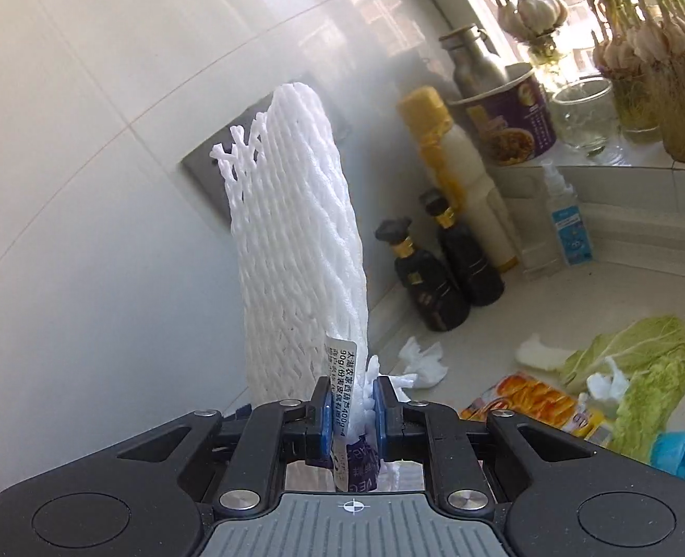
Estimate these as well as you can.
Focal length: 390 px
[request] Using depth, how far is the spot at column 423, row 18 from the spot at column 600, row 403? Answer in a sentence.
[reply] Between the spot at column 423, row 18 and the spot at column 600, row 403, the distance is 0.50 meters.
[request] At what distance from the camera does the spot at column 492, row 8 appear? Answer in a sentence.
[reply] The picture puts the spot at column 492, row 8 at a depth of 0.38 meters.
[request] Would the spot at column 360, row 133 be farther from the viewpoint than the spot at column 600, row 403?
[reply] Yes.
